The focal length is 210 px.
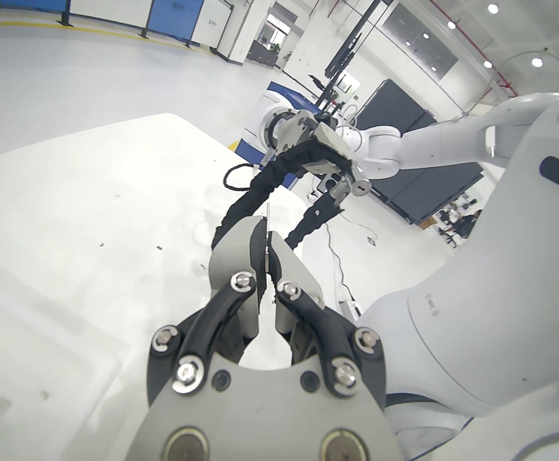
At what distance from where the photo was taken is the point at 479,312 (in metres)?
0.26

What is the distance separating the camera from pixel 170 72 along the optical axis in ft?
8.80

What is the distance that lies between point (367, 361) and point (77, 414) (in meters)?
0.29

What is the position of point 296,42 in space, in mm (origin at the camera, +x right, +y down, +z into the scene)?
(804, -5196, 5393)

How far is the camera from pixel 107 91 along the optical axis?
5.537ft

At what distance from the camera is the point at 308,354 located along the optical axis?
0.08 metres

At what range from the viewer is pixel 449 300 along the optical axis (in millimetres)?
296

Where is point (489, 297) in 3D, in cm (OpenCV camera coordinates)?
(29.1, 8.3, 25.2)

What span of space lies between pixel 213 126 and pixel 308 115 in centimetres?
239.0

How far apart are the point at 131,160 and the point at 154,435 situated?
1.782 feet

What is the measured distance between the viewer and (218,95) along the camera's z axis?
3.09m

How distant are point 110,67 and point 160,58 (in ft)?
3.90

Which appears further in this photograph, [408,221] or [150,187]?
[408,221]

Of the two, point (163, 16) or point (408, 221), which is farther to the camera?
point (408, 221)

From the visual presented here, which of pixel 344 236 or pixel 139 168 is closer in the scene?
pixel 139 168

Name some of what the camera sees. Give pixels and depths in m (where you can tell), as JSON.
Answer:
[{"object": "lock", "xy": [359, 187], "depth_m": 0.207}, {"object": "key", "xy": [268, 223]}]

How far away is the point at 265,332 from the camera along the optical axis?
0.36 m

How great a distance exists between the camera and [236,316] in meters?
0.08
